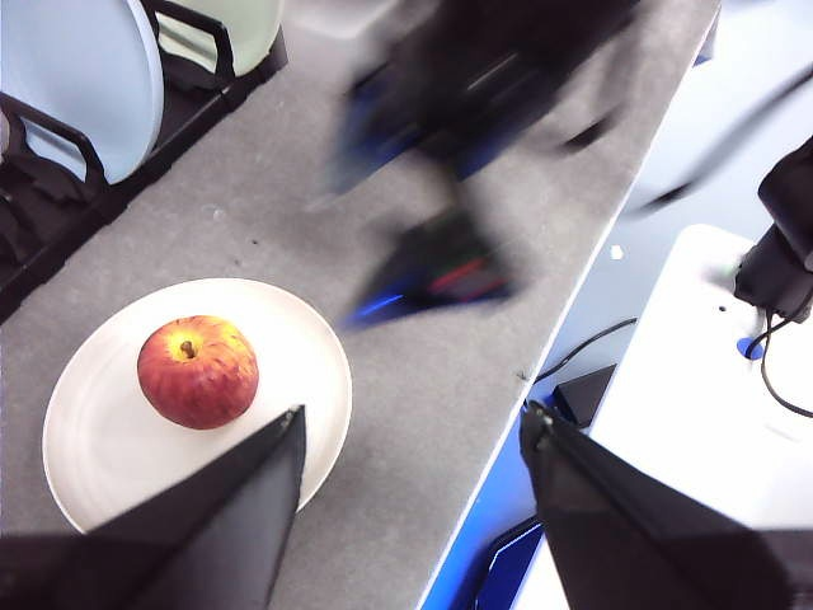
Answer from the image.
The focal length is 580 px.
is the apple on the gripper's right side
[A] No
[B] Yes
[A]

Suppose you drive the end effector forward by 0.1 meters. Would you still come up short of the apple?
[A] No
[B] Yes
[B]

